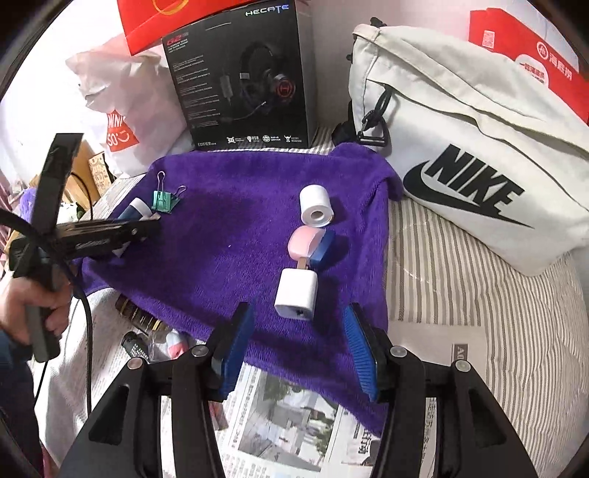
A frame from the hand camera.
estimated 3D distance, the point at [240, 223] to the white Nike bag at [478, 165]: 9.3 inches.
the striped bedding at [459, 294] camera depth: 6.4 inches.
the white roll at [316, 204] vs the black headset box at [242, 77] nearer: The white roll.
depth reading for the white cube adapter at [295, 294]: 5.9 inches.
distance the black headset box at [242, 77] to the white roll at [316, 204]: 8.7 inches.
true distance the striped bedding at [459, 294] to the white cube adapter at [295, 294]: 5.8 inches.
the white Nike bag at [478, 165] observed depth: 5.4 inches.
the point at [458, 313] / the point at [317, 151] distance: 11.0 inches.
